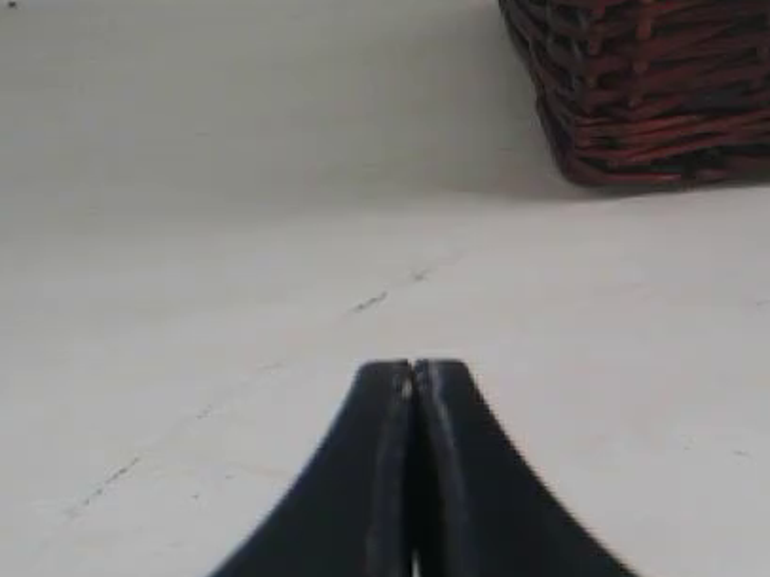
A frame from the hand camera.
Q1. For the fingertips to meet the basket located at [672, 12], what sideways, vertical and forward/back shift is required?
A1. right 10.6cm; up 0.3cm; forward 27.7cm

